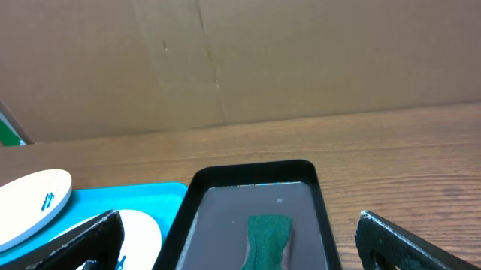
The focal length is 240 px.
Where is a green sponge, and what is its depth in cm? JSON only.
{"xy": [269, 229], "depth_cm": 28.3}
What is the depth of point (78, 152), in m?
0.675
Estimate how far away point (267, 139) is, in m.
0.551
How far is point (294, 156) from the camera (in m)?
0.469
